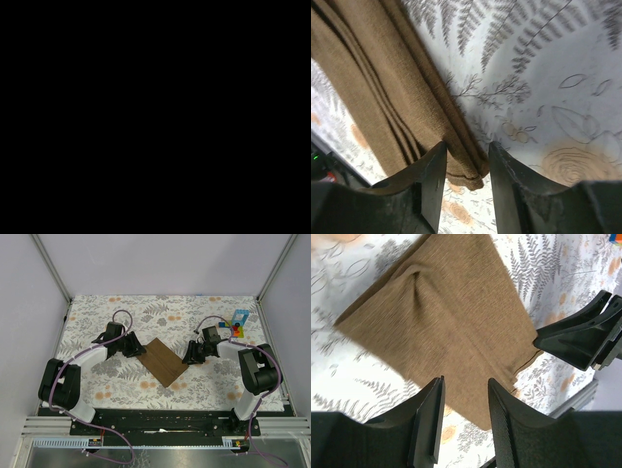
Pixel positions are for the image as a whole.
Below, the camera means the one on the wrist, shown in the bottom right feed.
[request] i need the depth for the napkin near <445, 322>
Use millimeters. A rough figure will do.
[reply] 201 mm
[request] so is the napkin near <445, 322> left of the tool tip or what
Write 1 for yes and 0 for no.
[reply] 1
